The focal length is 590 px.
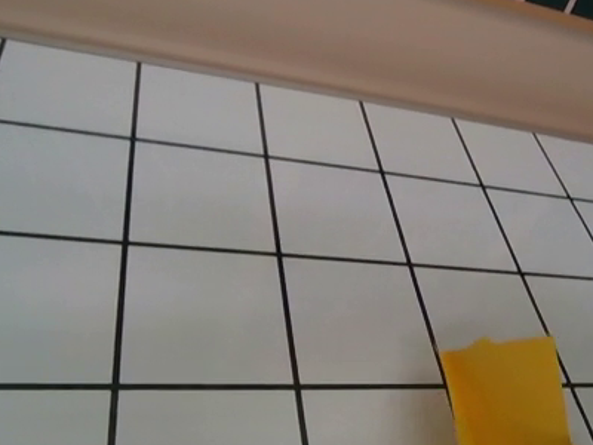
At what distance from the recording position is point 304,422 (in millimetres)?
322

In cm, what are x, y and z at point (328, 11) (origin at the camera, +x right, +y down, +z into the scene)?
(2.9, -18.7, 53.7)

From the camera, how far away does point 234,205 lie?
1.391 feet

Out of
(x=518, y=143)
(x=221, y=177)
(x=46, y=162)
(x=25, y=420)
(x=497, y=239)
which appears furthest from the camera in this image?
(x=518, y=143)

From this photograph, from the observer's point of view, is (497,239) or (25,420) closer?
(25,420)

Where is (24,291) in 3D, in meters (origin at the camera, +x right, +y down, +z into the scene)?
(-0.151, 0.039, 0.335)

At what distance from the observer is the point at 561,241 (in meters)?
0.500

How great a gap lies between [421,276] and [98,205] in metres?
0.228

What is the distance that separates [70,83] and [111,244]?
0.529 ft

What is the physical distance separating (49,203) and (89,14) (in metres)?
0.208

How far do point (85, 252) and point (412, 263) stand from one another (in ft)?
0.737

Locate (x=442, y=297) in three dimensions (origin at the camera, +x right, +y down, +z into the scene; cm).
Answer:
(10.6, 5.4, 41.5)

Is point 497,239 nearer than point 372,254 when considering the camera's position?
No

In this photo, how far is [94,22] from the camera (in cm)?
51.8

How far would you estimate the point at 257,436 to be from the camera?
1.013ft

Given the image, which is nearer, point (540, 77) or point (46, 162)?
point (46, 162)

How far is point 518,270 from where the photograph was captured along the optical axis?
45.9cm

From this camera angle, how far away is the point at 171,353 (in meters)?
0.331

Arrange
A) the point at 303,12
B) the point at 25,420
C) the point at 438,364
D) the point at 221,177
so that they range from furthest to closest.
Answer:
the point at 303,12 > the point at 221,177 > the point at 438,364 > the point at 25,420

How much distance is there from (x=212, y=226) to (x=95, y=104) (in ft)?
0.463

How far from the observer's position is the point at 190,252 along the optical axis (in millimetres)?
385

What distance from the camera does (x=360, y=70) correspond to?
583mm

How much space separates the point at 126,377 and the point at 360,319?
15.0 centimetres
